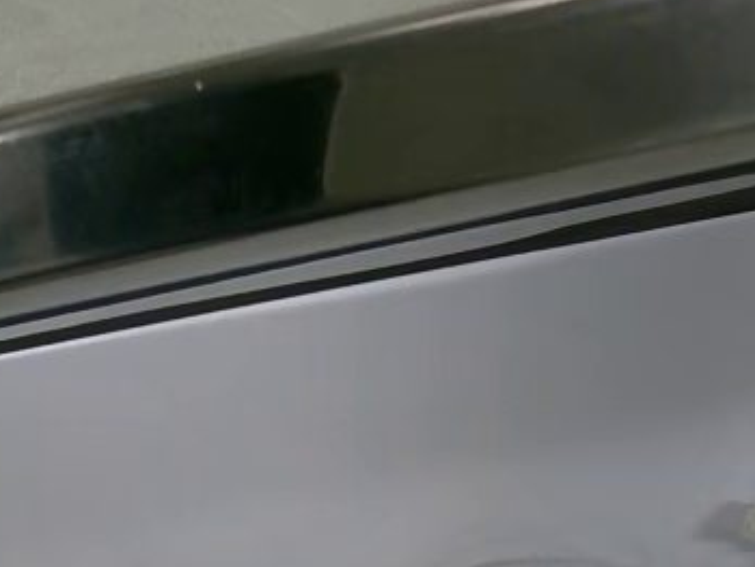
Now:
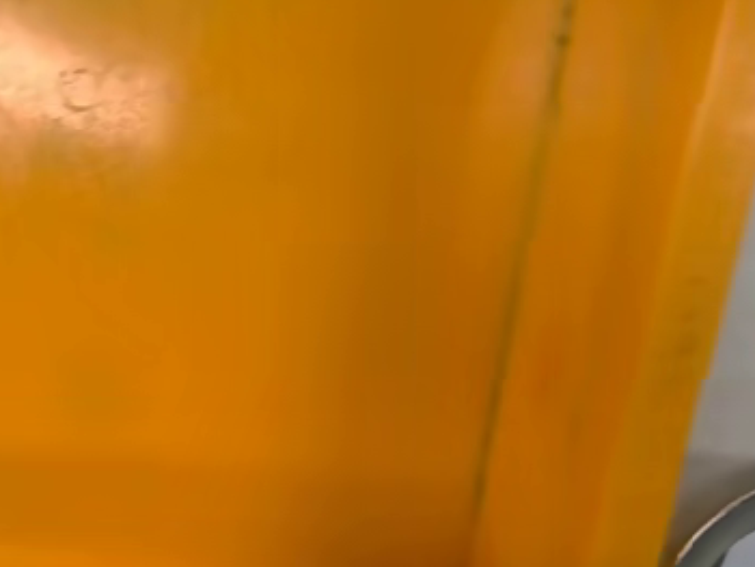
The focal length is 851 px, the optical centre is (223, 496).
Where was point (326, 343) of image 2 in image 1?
out of view
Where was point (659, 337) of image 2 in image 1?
out of view
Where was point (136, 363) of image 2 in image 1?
out of view
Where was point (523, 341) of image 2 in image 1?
out of view
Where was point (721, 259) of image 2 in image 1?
out of view
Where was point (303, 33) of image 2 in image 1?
out of view
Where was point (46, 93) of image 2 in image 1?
out of view
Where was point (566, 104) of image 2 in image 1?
out of view
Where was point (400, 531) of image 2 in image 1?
out of view
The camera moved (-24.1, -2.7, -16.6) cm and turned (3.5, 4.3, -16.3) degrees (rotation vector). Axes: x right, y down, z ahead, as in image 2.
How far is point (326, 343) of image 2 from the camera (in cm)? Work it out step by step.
In image 1: out of view, so can't triangulate
Depth ~ 24.0 cm
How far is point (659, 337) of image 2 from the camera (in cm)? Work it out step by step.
In image 1: out of view, so can't triangulate
Depth ~ 17.4 cm
